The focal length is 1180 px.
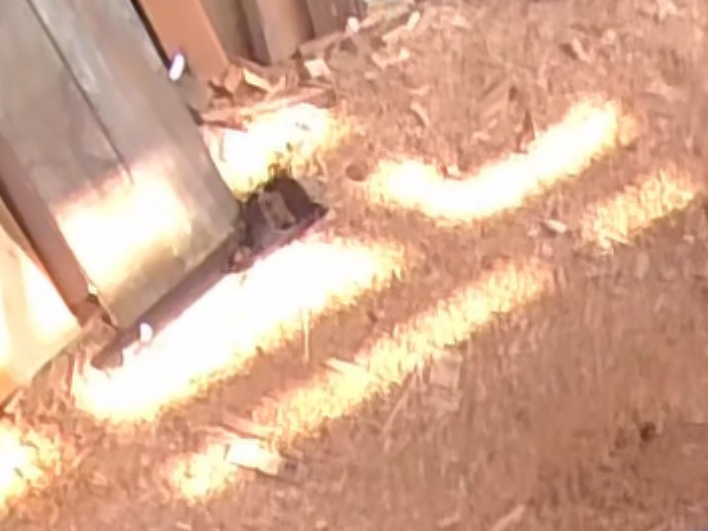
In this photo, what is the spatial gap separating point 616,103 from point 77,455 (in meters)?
0.835

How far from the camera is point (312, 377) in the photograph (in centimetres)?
136.4

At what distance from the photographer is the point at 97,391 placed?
140.4 centimetres

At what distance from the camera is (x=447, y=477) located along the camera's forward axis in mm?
1323

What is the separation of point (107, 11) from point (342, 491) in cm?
61.7

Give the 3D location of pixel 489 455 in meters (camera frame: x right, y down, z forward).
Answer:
(0.153, 0.215, 1.338)

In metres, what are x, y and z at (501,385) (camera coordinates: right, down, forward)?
(0.171, 0.139, 1.377)

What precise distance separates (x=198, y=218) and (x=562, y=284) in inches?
17.78

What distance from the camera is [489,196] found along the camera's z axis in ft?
4.987

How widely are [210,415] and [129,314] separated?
0.203 m

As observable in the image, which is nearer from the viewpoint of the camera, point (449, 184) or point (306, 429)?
point (306, 429)

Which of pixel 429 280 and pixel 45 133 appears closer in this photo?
pixel 45 133

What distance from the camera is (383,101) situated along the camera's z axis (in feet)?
5.312

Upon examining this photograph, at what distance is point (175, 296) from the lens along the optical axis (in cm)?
147.9

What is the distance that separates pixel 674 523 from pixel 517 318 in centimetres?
29.0

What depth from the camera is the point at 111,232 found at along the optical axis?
1390 mm

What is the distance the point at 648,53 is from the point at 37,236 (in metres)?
0.879

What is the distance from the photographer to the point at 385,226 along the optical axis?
1489mm

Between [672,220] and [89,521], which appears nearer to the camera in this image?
[89,521]

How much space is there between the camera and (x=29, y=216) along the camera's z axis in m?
1.367

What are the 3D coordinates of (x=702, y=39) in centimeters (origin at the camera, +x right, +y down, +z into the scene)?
(49.4, -32.1, 168.3)
